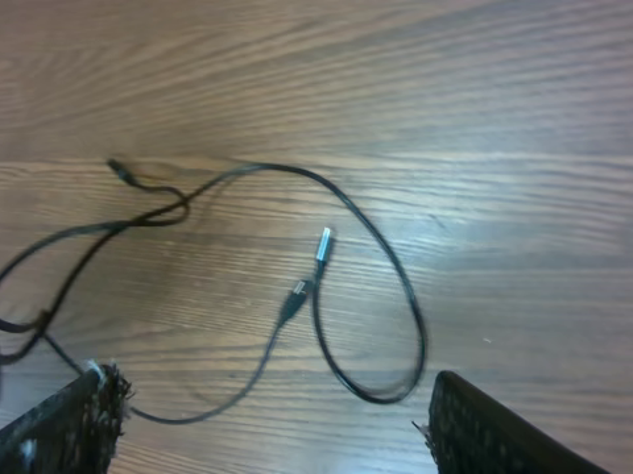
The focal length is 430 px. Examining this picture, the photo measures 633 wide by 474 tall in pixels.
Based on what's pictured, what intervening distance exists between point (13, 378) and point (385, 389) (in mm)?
411

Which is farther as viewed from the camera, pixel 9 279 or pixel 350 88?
pixel 9 279

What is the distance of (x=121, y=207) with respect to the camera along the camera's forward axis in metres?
0.421

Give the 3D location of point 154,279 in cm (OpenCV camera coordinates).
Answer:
(-15.8, 4.2, 40.8)

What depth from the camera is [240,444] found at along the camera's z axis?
0.379 m

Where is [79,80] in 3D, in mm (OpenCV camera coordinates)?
(-257, -170, 443)

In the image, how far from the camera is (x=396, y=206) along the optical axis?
350mm

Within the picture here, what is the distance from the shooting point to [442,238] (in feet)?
1.116

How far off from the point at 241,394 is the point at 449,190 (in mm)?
249

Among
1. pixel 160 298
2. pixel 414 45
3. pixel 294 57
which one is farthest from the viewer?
pixel 160 298

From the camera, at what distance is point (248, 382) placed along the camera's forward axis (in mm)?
379

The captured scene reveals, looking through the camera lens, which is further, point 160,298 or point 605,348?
point 160,298

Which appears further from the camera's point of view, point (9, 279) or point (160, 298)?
point (9, 279)

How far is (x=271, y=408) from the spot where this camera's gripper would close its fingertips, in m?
0.303

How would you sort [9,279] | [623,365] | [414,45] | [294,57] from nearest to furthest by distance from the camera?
[623,365] < [414,45] < [294,57] < [9,279]

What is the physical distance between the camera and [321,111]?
36.9 cm

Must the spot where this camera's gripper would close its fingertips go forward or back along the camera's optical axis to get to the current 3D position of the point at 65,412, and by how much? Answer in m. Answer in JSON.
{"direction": "back", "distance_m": 0.027}

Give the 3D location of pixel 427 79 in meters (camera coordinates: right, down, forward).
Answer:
(0.088, -0.126, 0.347)

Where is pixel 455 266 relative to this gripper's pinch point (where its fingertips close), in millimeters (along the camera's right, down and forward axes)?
(113, -12, 242)

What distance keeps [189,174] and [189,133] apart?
0.130 feet

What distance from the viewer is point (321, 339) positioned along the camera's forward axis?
0.362 meters

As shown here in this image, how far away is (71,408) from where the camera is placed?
0.070 meters

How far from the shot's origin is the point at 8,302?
460 millimetres

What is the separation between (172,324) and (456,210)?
275 mm

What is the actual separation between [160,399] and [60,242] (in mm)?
201

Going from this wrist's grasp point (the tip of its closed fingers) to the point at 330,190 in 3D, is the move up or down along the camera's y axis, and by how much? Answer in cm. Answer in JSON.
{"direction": "up", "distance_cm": 7.4}

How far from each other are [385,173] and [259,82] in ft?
0.473
